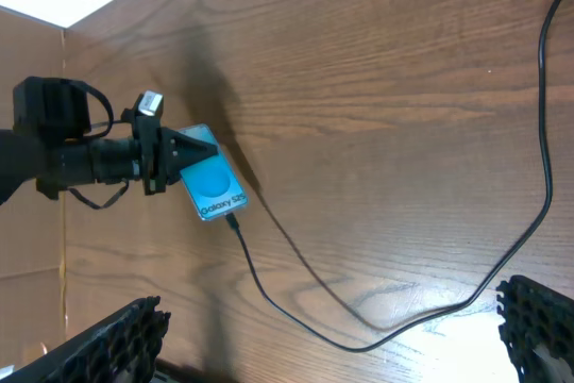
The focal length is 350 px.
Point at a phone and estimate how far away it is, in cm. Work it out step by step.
Pixel: (216, 190)
Opposite edges: (183, 182), (228, 160)
Size in the image = √((228 - 183)² + (182 - 160)²) = 50 px
Actual size ≈ 6.9 cm
Distance from the camera = focal length × actual size / size in the image = 350 × 6.9 / 50 = 48.3 cm
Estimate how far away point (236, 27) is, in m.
0.537
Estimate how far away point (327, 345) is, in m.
0.448
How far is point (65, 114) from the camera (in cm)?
40.4
